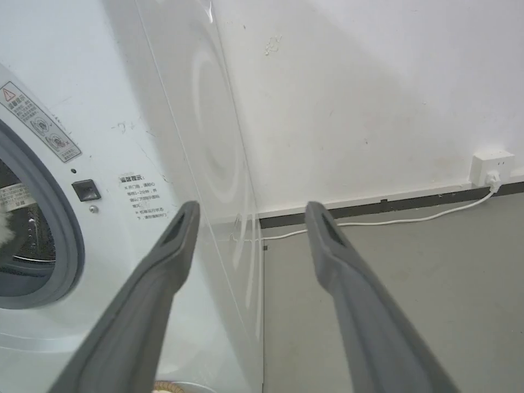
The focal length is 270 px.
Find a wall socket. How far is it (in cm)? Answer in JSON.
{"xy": [490, 161], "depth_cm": 73.0}
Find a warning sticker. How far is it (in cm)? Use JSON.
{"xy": [12, 99], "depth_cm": 22.8}
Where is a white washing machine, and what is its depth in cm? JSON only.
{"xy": [78, 85], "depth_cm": 20.0}
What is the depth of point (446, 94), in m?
0.680
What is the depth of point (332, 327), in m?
0.580
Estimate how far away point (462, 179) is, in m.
0.785
